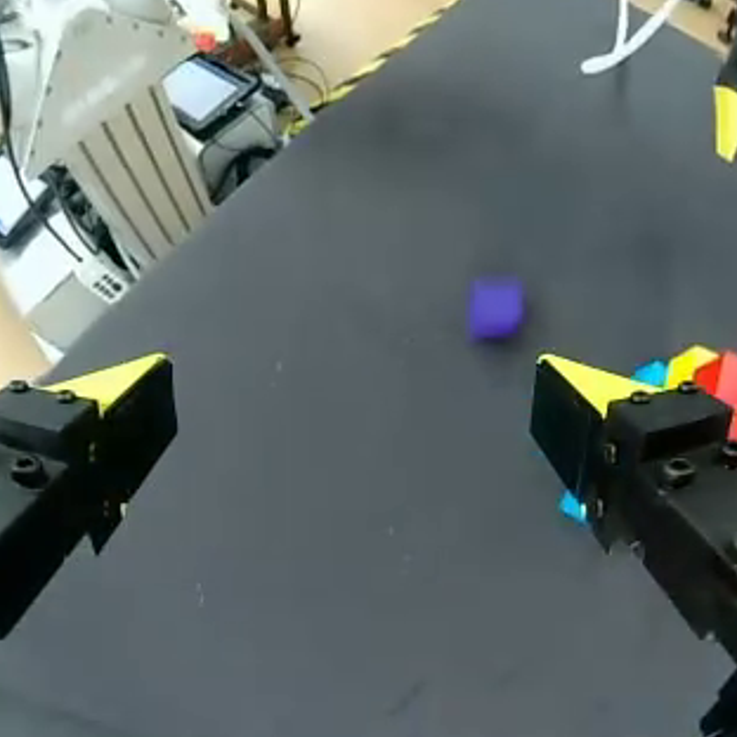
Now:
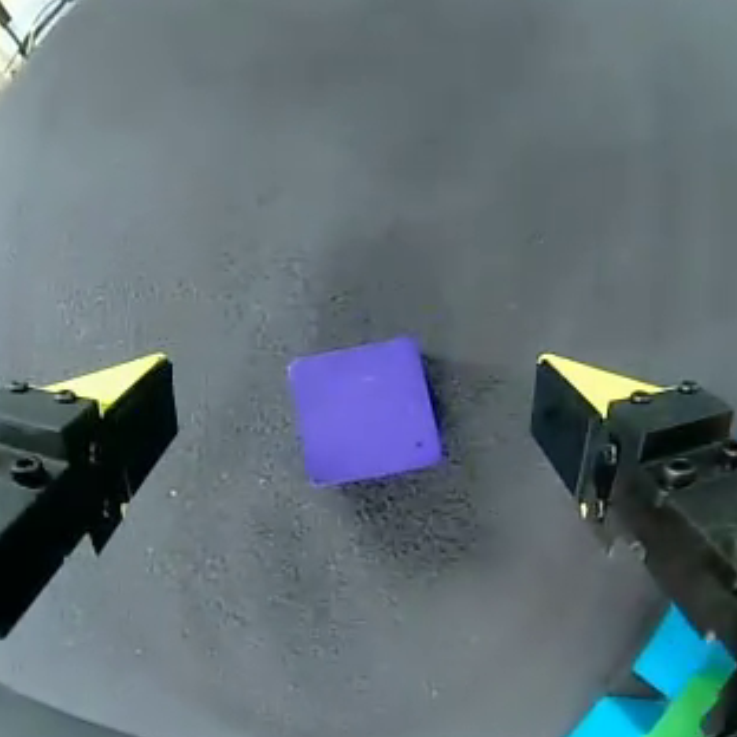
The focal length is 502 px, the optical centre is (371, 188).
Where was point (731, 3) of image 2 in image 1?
[669, 168]
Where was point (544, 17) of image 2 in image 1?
[569, 172]
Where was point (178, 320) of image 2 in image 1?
[410, 278]
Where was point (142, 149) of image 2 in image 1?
[388, 205]
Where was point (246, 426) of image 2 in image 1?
[439, 321]
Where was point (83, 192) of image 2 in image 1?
[356, 219]
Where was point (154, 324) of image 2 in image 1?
[399, 279]
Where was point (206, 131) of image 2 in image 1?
[420, 202]
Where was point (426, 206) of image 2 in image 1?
[513, 247]
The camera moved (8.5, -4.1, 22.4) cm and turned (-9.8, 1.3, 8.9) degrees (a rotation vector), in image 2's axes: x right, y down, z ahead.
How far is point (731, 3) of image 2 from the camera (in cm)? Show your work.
Match in image 1: (669, 168)
Lens distortion: too large to triangulate
Depth ≈ 19.4 cm
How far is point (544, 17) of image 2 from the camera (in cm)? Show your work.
Match in image 1: (569, 172)
Lens distortion: too large to triangulate
Depth ≈ 18.9 cm
